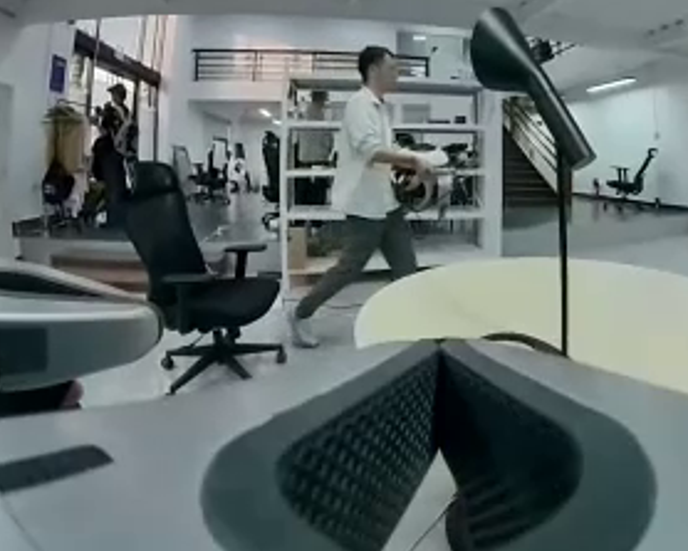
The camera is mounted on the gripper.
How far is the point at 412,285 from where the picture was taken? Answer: ~1.15 metres
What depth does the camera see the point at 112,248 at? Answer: ~3.74 metres
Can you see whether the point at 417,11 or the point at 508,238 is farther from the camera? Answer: the point at 508,238
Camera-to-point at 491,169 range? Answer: ~3.56 metres
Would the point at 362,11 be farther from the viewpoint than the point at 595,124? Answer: no
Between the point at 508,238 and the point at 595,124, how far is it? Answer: ~3.25 metres
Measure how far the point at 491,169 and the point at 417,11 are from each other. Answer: ~1.91 metres
